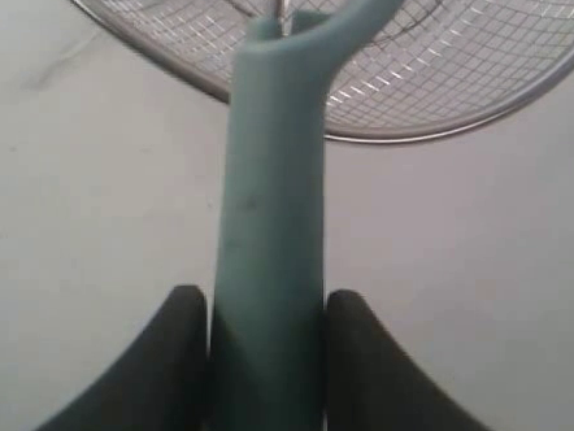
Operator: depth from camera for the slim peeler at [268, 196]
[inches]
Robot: 4.4 in
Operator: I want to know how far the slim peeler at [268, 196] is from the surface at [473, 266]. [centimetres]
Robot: 18.8 cm
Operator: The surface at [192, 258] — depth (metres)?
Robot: 0.271 m
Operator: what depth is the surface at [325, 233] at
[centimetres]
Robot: 27.5 cm
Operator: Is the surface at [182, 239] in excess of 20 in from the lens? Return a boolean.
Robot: false
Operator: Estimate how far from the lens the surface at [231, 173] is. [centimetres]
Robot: 11.5 cm
